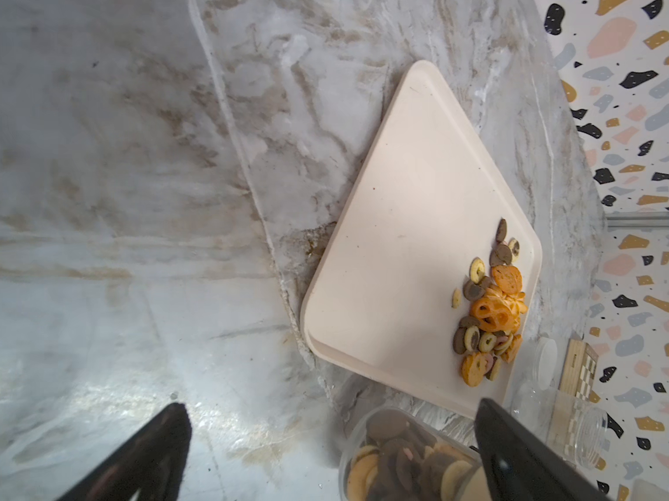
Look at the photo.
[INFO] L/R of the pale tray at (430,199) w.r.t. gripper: right
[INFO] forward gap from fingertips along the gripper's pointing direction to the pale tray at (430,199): 23.0 cm
